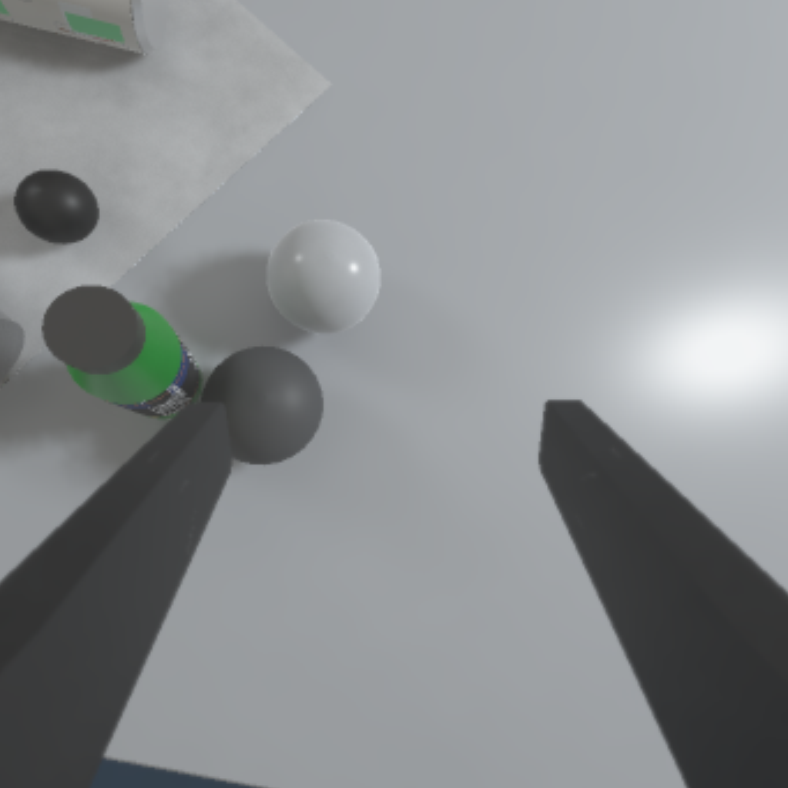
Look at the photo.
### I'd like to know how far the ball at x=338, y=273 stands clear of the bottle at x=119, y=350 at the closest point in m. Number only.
0.053

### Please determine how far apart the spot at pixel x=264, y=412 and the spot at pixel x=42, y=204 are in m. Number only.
0.161

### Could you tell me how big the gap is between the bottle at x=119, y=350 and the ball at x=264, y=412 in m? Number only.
0.006

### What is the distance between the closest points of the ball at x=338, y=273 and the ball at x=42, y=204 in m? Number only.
0.099

